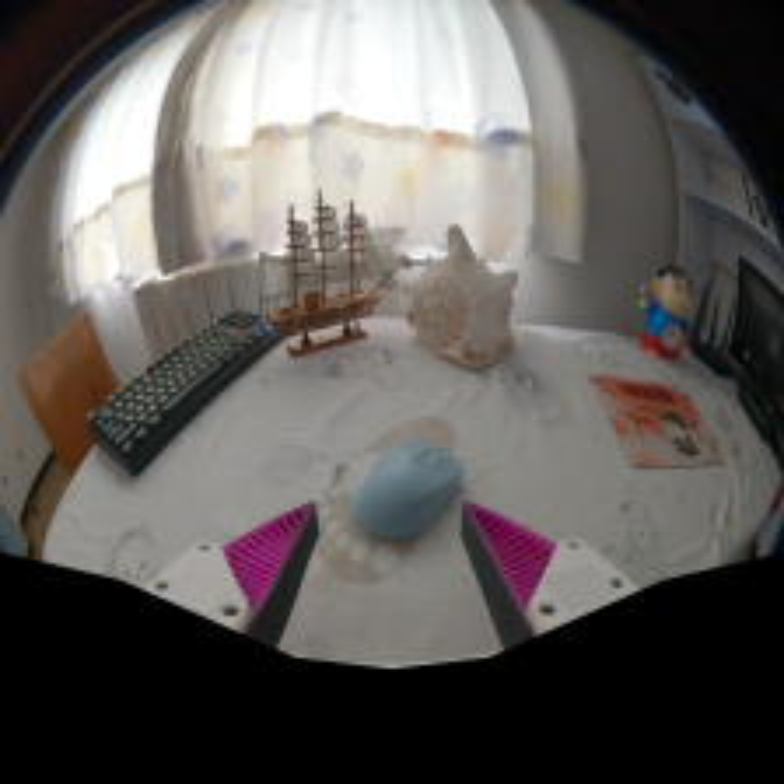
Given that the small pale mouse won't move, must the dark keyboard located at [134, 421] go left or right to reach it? Right
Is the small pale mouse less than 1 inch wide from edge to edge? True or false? False
